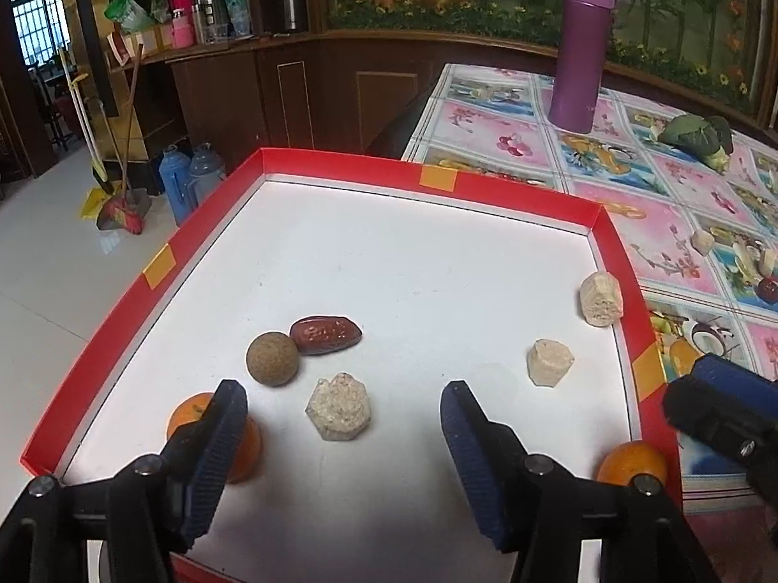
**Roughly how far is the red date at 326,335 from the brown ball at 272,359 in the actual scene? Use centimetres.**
2.7 cm.

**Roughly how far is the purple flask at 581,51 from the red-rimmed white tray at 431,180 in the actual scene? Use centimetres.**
31.1 cm.

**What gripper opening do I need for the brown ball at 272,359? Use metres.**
0.023 m.

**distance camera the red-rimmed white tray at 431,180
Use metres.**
0.261 m.

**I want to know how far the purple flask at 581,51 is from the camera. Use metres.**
0.343 m.

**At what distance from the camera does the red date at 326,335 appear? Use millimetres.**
171 mm.

